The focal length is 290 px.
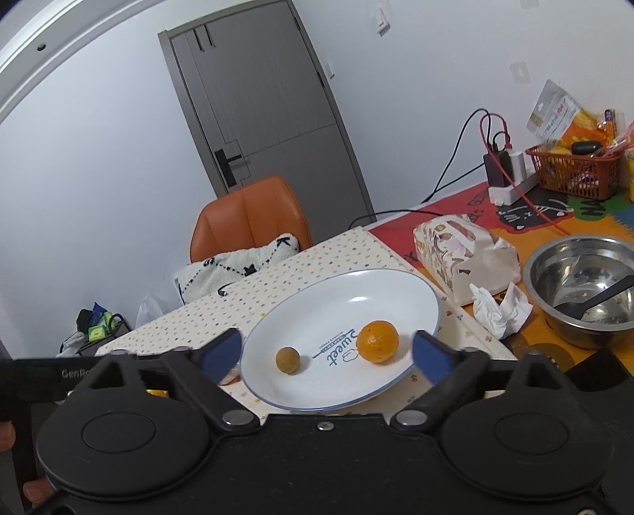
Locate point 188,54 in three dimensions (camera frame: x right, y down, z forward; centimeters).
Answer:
(-83.5, -126.2, 133.1)

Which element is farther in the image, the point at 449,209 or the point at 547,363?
the point at 449,209

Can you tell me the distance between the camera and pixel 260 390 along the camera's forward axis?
0.242 metres

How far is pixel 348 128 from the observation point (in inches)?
65.68

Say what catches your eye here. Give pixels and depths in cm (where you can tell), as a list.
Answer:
- red basket (574, 170)
- white plate (317, 313): 35.8 cm
- patterned tissue pack (463, 254): 28.1 cm
- steel bowl (582, 289)
- brown longan (288, 359): 28.2 cm

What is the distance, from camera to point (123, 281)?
5.369ft

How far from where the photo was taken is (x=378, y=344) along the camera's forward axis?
0.811 ft

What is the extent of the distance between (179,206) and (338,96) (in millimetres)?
1165

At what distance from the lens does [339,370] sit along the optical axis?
0.892ft

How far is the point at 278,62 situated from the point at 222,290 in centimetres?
157.7

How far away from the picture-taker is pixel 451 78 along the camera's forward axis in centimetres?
71.7

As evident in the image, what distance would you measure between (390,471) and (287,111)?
1.849m

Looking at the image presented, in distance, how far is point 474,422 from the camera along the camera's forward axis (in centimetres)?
5.1

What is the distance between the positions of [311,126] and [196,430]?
184.2 cm

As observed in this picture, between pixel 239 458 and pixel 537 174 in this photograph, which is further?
pixel 537 174

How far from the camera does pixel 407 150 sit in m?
1.182

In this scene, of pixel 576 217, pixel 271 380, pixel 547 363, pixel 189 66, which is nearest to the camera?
pixel 547 363

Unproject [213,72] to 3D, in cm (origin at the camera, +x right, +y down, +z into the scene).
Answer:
(-67.1, -113.5, 141.6)
